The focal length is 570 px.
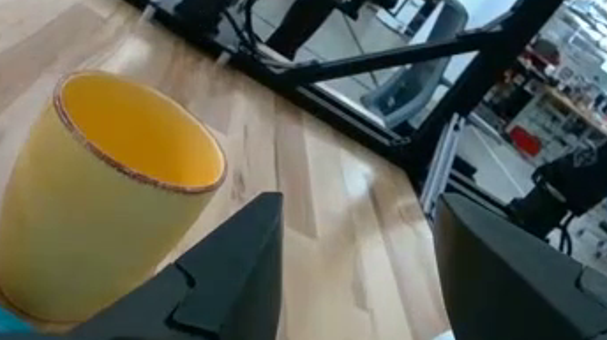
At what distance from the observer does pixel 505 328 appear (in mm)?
78

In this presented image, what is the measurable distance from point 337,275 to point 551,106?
14.351 feet

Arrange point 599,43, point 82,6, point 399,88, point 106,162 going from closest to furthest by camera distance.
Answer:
point 106,162 < point 82,6 < point 399,88 < point 599,43

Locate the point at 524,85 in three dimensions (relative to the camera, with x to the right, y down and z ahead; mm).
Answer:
(1766, -675, 4469)

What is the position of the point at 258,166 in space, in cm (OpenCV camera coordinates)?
(-4.4, -0.4, 56.9)

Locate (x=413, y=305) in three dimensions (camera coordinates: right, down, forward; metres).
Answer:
(0.103, 0.125, 0.540)

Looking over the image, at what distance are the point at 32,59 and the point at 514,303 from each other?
1.589 ft

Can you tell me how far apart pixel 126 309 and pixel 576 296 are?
51mm

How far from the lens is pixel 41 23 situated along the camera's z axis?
0.529 m

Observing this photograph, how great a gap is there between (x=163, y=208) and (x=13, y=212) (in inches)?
2.84

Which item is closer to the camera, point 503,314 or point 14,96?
point 503,314

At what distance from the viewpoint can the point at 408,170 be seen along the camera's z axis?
871 millimetres

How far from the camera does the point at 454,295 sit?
0.314ft

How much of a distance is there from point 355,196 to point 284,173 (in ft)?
0.362

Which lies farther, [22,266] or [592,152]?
[592,152]

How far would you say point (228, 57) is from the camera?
0.743 m

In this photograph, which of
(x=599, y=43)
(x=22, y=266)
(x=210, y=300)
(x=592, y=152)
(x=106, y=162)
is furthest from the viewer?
(x=599, y=43)

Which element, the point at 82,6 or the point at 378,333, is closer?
the point at 378,333

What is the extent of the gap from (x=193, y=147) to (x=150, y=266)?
6.5 cm

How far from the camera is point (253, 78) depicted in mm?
767

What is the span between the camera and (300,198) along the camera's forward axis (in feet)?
1.885

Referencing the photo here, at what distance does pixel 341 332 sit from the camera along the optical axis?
1.443 feet

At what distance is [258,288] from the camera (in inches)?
3.08
